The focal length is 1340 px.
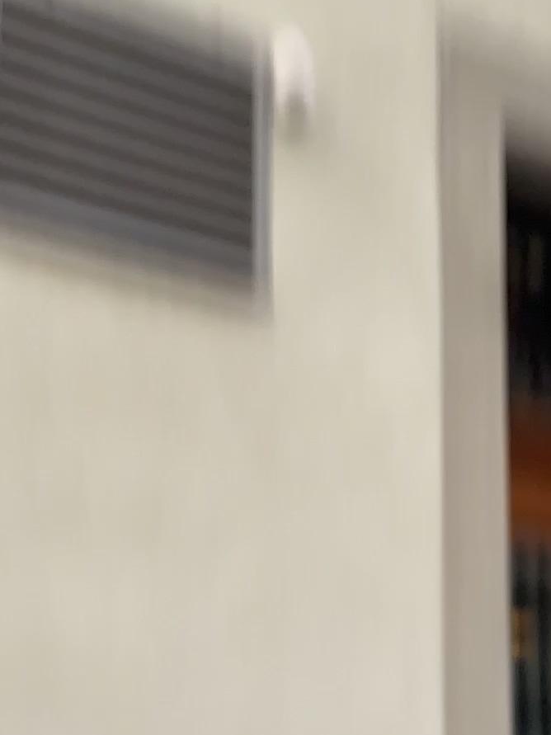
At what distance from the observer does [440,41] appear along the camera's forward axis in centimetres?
301

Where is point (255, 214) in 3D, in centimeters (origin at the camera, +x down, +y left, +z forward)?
(-29, 4, 263)

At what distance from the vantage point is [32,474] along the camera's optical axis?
88.1 inches

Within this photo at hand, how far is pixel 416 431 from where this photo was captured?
2.77 metres

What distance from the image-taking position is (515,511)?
3.37 m

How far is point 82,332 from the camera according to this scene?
2.35m

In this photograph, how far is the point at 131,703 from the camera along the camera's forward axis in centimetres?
226

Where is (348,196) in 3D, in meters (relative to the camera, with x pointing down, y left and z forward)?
(-0.34, -0.15, 2.77)

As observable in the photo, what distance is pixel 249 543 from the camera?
2.47 metres

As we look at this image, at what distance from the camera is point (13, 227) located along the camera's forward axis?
232 centimetres

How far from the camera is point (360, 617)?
2.59 metres

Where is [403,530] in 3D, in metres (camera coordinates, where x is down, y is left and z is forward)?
(0.33, -0.26, 2.70)
